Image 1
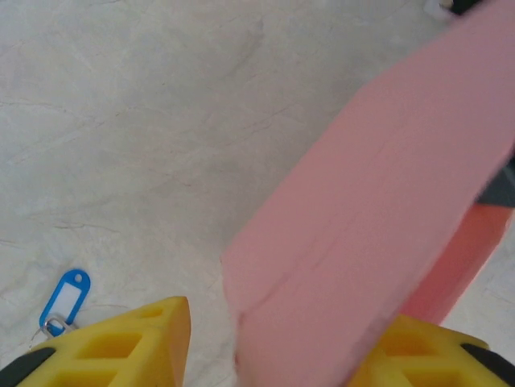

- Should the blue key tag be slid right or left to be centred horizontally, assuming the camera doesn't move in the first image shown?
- Right
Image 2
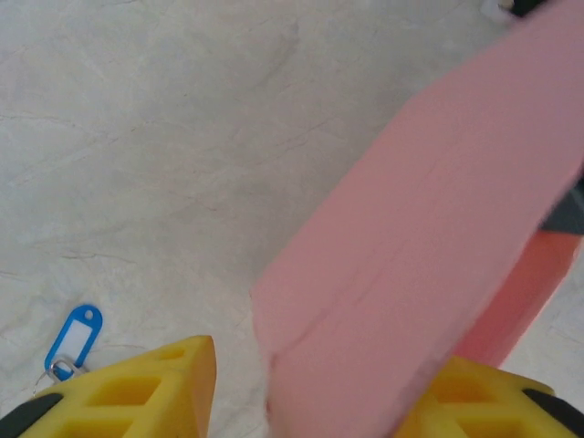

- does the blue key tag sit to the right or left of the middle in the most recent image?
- Left
